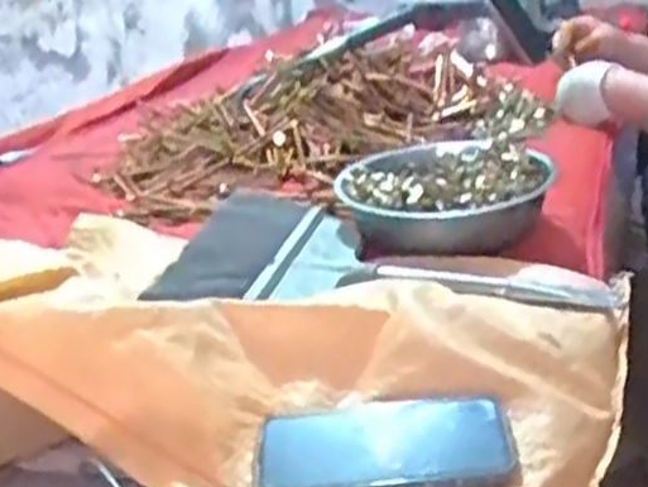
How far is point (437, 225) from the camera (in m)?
0.882
